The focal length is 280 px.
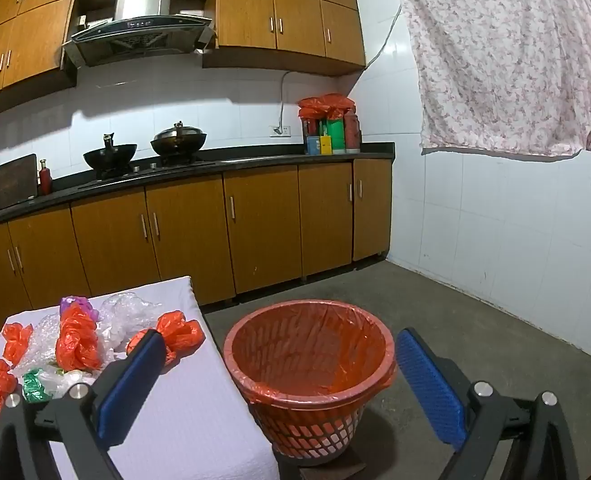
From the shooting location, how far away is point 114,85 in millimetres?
1296

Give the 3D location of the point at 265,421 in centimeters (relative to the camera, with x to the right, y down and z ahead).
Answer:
(-4.3, 27.8, 35.7)

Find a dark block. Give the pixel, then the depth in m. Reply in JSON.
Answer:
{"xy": [329, 466], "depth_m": 0.418}

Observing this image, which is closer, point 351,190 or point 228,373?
point 228,373

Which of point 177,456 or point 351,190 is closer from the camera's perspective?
point 177,456

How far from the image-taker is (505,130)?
3.408ft

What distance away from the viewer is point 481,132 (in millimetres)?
1170

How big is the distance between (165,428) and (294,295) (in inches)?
52.81

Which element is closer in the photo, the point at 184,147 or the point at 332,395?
the point at 332,395

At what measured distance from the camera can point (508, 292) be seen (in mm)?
1173

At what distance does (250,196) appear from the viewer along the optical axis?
1378 mm

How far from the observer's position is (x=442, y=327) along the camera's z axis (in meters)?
1.165

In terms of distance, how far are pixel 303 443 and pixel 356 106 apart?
7.173ft

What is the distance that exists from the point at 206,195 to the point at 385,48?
1.612m

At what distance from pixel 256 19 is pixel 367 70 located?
912 mm

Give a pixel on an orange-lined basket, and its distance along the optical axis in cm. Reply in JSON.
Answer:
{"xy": [309, 367], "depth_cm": 56.6}

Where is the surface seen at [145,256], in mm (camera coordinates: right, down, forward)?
(-709, 70, 1177)

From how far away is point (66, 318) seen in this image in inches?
11.70

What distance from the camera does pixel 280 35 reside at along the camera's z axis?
55.28 inches

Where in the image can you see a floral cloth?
[514, 61]
